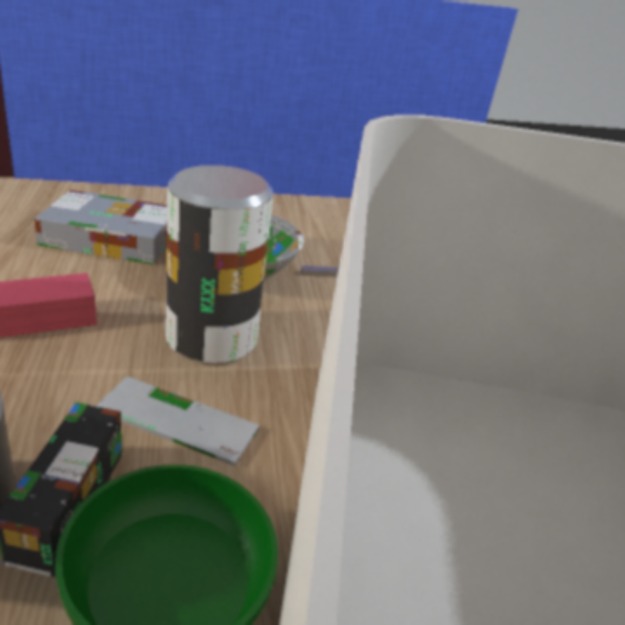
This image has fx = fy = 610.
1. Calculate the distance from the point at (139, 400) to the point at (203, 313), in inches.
roughly 2.7in
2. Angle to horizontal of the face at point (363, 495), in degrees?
roughly 0 deg
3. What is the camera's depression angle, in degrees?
roughly 32 deg
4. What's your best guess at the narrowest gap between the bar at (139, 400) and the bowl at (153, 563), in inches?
roughly 1.5in
